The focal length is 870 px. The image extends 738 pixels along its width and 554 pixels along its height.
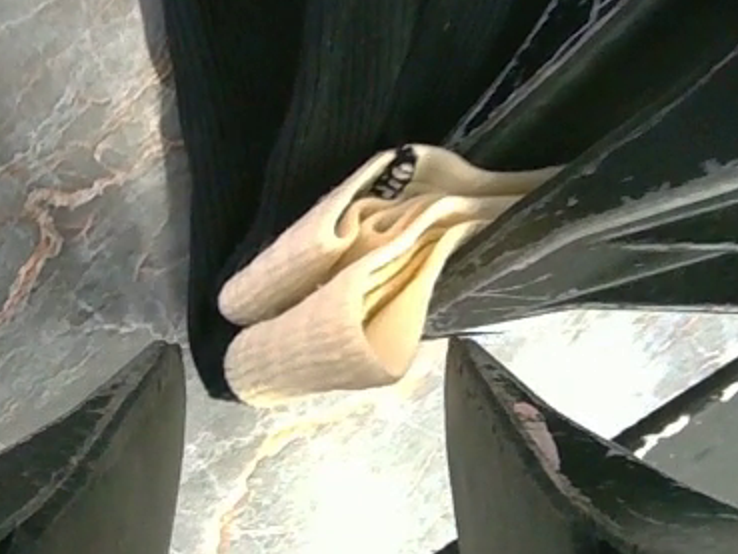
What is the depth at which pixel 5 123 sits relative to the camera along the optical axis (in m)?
0.136

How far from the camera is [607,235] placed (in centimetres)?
13.2

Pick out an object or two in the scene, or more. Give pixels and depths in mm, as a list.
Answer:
- black cloth [323, 11]: 120 mm

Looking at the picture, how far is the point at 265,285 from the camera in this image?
0.136 meters

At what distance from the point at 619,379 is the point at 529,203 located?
10.0cm

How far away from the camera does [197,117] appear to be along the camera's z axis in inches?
5.88

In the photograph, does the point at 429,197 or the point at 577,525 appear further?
the point at 429,197

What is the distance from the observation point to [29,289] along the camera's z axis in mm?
145

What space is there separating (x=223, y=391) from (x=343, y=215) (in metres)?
0.049

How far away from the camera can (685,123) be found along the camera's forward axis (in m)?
0.112

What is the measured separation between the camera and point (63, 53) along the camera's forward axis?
0.451ft

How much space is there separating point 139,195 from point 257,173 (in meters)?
0.021

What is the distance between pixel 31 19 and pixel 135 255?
0.043 m

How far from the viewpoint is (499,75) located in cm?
14.8

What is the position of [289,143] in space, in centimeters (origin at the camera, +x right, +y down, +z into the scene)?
(-1.2, -2.0, 13.1)

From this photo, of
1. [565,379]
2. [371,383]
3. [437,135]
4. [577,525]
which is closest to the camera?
[577,525]

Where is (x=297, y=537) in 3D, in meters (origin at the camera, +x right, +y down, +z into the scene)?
(-0.016, 0.055, 0.185)

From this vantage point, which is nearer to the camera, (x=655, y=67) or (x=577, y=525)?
(x=577, y=525)
